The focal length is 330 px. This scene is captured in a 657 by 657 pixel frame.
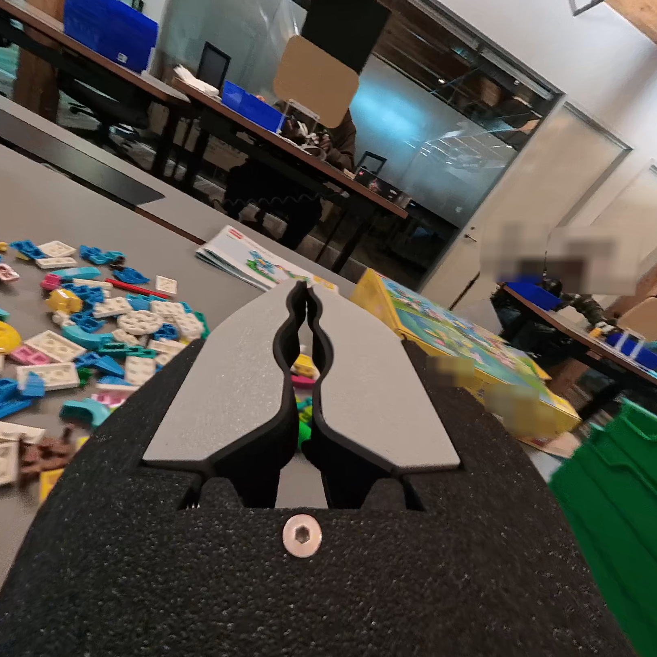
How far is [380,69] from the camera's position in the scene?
10.291 feet

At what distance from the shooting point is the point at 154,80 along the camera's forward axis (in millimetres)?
1520

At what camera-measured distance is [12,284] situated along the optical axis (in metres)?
0.200

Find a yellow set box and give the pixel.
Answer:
(463, 351)

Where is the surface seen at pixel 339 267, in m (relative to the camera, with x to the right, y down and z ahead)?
(0.059, -0.391, 2.057)

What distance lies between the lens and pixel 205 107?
4.537 ft

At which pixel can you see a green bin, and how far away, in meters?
[632, 511], 0.214 meters

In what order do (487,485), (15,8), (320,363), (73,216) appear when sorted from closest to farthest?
1. (487,485)
2. (320,363)
3. (73,216)
4. (15,8)

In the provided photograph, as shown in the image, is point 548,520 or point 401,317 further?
point 401,317

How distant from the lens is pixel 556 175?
11.939 feet

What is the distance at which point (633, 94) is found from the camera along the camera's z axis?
3.251 meters

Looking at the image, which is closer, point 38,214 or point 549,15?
point 38,214

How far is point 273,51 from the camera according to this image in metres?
3.015

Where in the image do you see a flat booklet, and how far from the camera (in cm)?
(253, 258), 43.4 cm

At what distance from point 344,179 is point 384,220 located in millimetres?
2621

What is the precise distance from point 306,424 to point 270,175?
162.0 cm

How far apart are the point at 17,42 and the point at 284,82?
1.180 metres

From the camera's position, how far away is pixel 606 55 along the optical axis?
10.127ft

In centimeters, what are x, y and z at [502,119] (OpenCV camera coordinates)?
(177.0, -216.3, 338.6)

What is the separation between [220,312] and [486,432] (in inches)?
10.63
